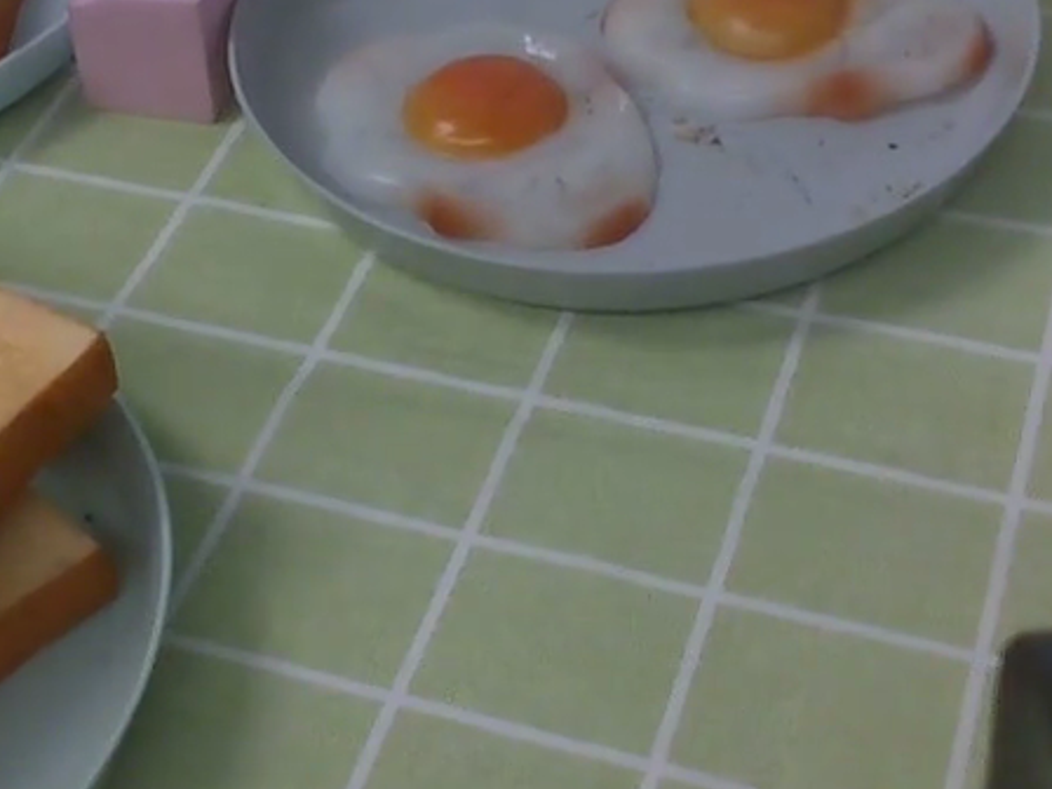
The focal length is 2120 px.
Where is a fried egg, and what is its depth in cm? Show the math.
Pixel: (482, 123)
Edges: (314, 119), (653, 150)
Size in pixels = √((653 - 314)² + (150 - 119)²) = 340 px
Real size ≈ 7.9 cm
Depth = focal length · real size / size in pixels = 2120 · 7.9 / 340 = 49.3 cm
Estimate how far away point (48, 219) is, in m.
0.494
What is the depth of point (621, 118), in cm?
49.2
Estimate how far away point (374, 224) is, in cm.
45.2
